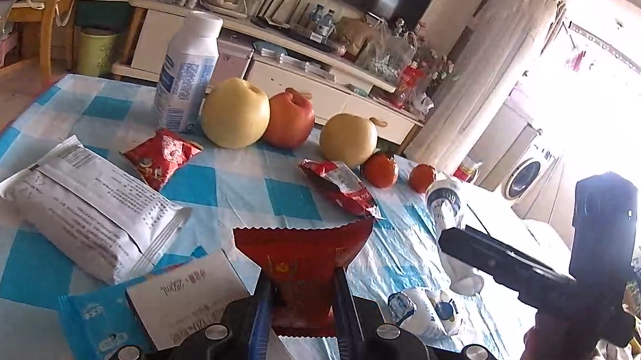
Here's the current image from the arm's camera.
Query: How long is the small red packet seen at x=334, y=179 at its longest point?
Result: Roughly 0.09 m
Query: Need the closer of the white bottle seen at x=192, y=48 and the small red snack wrapper seen at x=300, y=260 to the camera.
Result: The small red snack wrapper
Query: depth from camera for the small red packet seen at x=334, y=179
Result: Roughly 0.34 m
